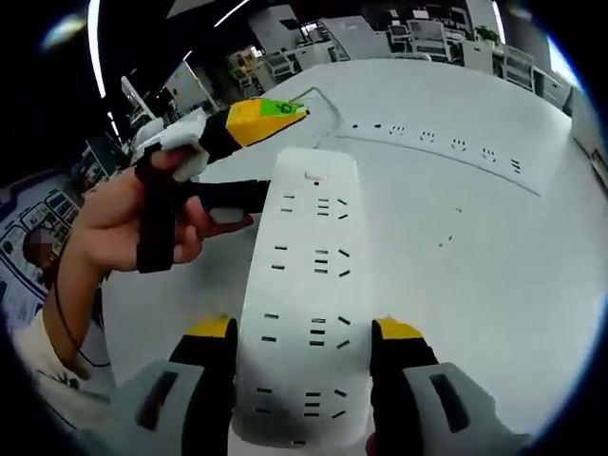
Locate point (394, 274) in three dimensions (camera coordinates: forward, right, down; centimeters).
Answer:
(13.1, 6.5, 3.2)

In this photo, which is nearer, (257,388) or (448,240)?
(257,388)

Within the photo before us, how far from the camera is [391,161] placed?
19.2 cm

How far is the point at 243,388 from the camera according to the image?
0.225ft

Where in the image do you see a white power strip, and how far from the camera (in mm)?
[310,305], 98 mm

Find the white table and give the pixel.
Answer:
(475, 247)

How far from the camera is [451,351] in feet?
0.27

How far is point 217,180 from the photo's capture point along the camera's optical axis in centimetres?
31.1

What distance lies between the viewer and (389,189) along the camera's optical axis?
173 mm

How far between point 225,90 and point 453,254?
5.77m

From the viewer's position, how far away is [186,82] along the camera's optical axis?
1.51 meters

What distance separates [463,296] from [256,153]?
334 millimetres

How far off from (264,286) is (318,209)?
0.207 feet

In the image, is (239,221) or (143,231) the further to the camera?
(239,221)

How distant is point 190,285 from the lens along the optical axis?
196mm

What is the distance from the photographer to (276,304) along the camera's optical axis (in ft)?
0.32

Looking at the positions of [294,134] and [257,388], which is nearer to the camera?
[257,388]

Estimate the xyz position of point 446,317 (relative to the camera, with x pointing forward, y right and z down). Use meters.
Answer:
(0.098, 0.095, 0.058)

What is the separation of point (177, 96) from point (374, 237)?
3.08 metres
